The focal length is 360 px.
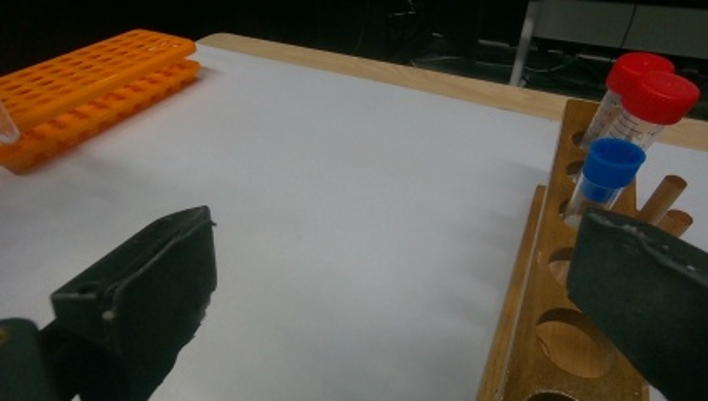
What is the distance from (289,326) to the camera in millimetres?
215

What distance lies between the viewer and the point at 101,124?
1.291 ft

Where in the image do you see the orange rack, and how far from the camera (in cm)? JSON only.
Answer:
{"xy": [92, 82], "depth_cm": 38.1}

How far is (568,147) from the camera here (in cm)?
18.5

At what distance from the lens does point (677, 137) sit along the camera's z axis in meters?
0.35

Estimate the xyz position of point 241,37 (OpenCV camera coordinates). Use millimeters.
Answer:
(-199, -289, 643)

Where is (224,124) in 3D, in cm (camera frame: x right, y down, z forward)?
(-13.9, -8.1, 39.0)

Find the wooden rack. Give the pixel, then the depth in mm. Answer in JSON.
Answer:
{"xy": [576, 333], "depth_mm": 116}

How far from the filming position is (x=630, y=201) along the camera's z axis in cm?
15.5

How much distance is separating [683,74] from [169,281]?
2.20 meters

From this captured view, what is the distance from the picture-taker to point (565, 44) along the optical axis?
1.80 metres

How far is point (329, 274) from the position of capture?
0.789ft

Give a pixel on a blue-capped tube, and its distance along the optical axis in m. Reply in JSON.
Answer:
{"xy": [610, 171], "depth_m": 0.122}

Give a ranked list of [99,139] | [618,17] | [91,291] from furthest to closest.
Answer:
1. [618,17]
2. [99,139]
3. [91,291]

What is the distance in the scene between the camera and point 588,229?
7.8 cm

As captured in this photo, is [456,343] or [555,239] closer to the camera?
[555,239]

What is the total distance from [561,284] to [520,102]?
350 mm

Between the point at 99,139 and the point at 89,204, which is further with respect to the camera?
the point at 99,139

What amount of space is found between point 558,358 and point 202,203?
27.0cm

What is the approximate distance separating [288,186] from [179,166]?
11.4 centimetres
